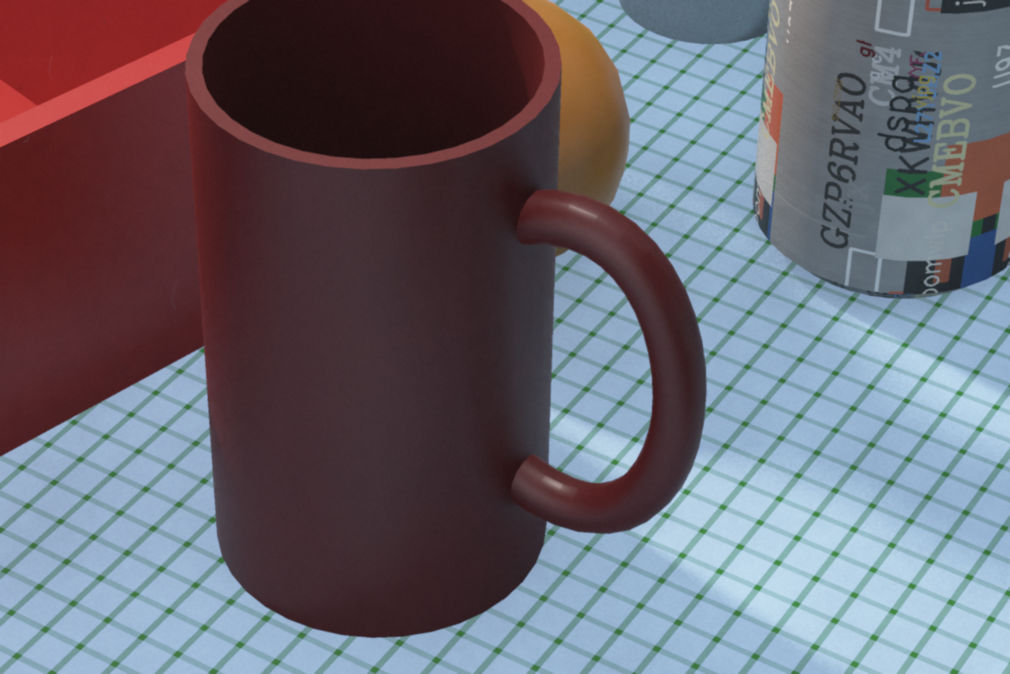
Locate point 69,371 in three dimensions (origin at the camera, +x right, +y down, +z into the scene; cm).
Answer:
(-9.2, 0.7, 58.3)

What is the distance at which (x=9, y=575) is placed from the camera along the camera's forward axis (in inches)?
21.78

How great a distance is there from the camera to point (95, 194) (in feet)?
1.849

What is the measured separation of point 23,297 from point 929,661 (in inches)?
7.70

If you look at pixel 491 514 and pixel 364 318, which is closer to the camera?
pixel 364 318

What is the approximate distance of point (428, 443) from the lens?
51.2cm

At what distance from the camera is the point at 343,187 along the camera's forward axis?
47.3 cm

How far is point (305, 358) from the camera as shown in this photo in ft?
1.639

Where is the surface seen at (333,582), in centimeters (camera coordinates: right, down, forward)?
(-3.3, 4.7, 53.3)

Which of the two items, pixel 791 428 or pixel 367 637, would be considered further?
pixel 791 428

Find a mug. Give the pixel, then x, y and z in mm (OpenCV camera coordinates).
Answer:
(403, 308), at (-18, -5, 490)

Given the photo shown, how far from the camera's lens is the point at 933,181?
1.967ft

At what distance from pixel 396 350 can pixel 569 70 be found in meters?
0.124

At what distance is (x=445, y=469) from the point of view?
1.697 ft

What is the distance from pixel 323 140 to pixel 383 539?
80 millimetres

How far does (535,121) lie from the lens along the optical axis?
0.484 metres

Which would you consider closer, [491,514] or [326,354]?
[326,354]

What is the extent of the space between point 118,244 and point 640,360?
0.118 metres
